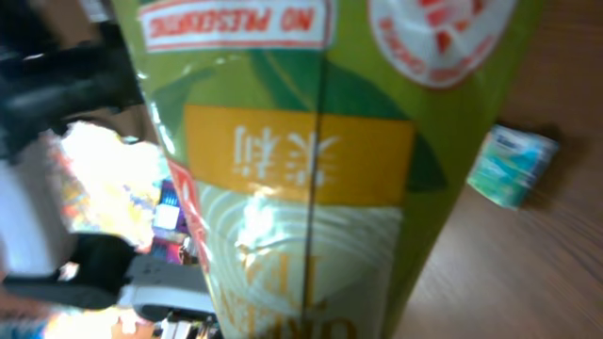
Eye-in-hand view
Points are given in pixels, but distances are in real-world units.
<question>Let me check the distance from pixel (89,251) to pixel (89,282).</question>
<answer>0.042 m</answer>
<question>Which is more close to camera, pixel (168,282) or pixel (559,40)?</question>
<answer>pixel (559,40)</answer>
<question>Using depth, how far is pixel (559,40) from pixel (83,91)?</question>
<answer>0.469 m</answer>
